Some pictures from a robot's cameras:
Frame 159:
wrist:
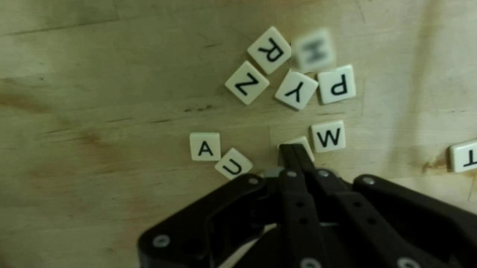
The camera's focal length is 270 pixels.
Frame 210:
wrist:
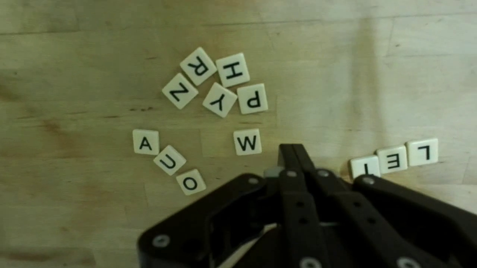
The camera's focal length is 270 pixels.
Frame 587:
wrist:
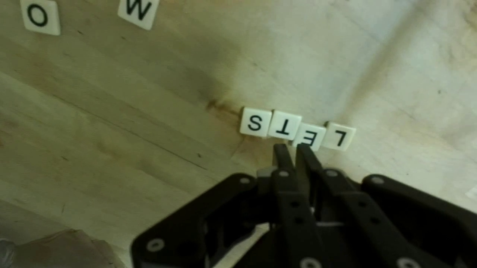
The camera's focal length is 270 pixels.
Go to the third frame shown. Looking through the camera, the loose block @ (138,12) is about 15 centimeters away.
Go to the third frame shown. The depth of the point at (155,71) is 17 centimeters.
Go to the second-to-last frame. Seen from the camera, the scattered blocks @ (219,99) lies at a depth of 19 centimeters.
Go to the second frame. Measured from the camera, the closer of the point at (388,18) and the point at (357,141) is the point at (388,18).
